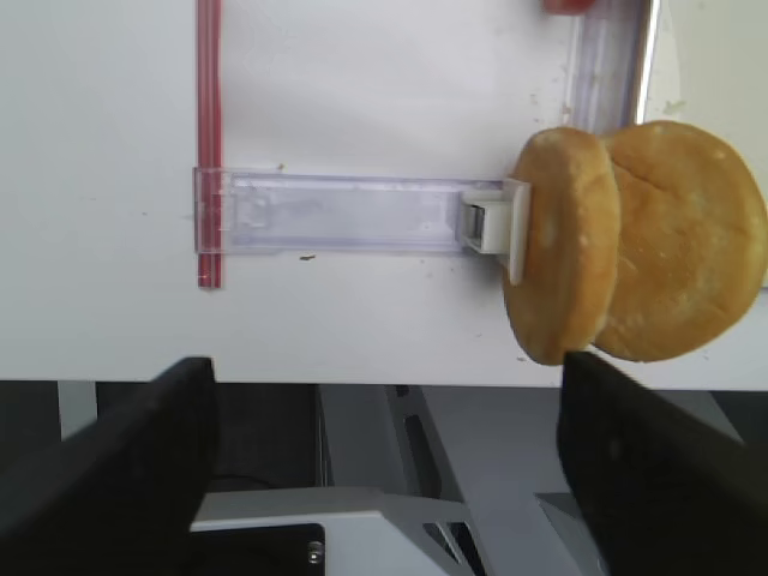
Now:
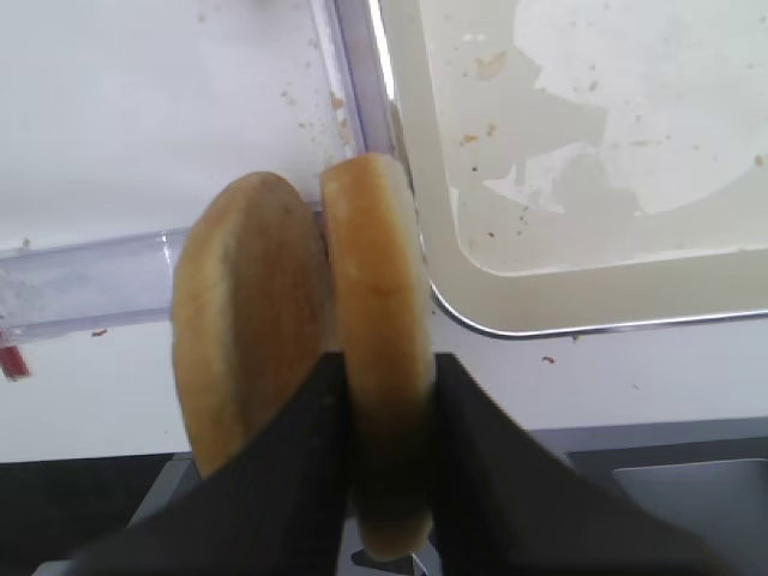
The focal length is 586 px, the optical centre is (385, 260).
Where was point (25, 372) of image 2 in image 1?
[218, 285]
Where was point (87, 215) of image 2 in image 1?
[347, 153]
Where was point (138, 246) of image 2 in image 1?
[378, 186]
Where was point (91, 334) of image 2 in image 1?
[300, 257]
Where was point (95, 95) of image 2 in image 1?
[396, 65]
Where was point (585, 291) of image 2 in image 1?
hidden
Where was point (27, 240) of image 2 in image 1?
[281, 165]
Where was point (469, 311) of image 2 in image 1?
hidden
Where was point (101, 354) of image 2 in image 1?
[301, 276]
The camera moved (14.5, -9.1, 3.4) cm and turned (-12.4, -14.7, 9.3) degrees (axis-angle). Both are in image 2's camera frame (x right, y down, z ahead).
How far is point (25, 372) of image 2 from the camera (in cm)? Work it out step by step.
Same point in image 1: (218, 285)
Lens distortion: small
Corrected for the turn = (218, 285) rotated by (12.4, 14.7, -9.3) degrees = (367, 173)
Shift in x = 367 - 25 = 342 px
Pixels from centre = 367 - 385 = -18 px
Depth = (focal length × move right - pixels from centre × move ahead) / shift = (586 × 14.5 - (-18) × 3.4) / 342 = (8497 - (-61.2)) / 342 = 8558.2 / 342 = 25.0 cm
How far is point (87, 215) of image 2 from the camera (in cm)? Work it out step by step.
Same point in image 1: (347, 153)
Lens distortion: small
Corrected for the turn = (347, 153) rotated by (12.4, 14.7, -9.3) degrees = (472, 7)
Shift in x = 472 - 87 = 385 px
Pixels from centre = 472 - 385 = 87 px
Depth = (focal length × move right - pixels from centre × move ahead) / shift = (586 × 14.5 - 87 × 3.4) / 385 = (8497 - 295.8) / 385 = 8201.2 / 385 = 21.3 cm
